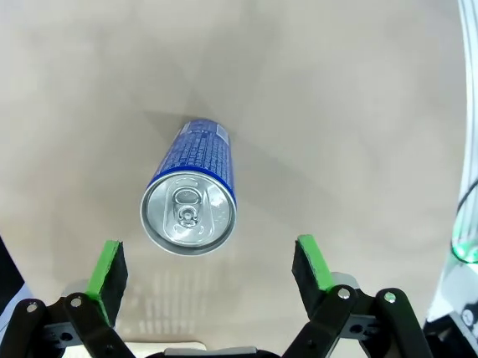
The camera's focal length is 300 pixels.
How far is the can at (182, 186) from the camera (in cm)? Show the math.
Physical span ~ 4.6 cm
Endpoints: (147, 186), (233, 186)
Apparent span = 233 - 147 = 86 px
Distance from the camera = focal length * physical span / apparent span = 300 * 4.6 / 86 = 16.0 cm
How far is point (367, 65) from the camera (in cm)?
24.5
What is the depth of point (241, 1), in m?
0.233
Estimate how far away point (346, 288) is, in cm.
9.5
